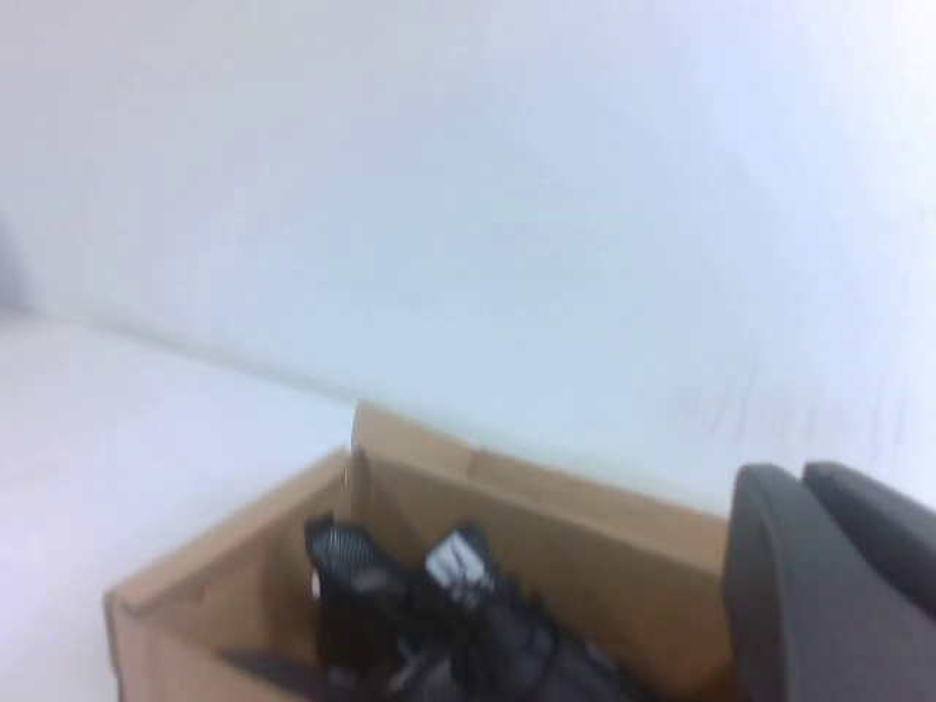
<question>How far is it from the white tongue label near (457, 566) over to the box near (625, 563) in cm? Roughly is fine. Reply in plain English.</question>
<answer>The white tongue label near (457, 566) and the box near (625, 563) sit about 11 centimeters from each other.</answer>
<question>How much is the width of the white tongue label near (457, 566) in cm? Roughly is fine. Reply in plain English.</question>
<answer>The width of the white tongue label near (457, 566) is 3 centimeters.</answer>
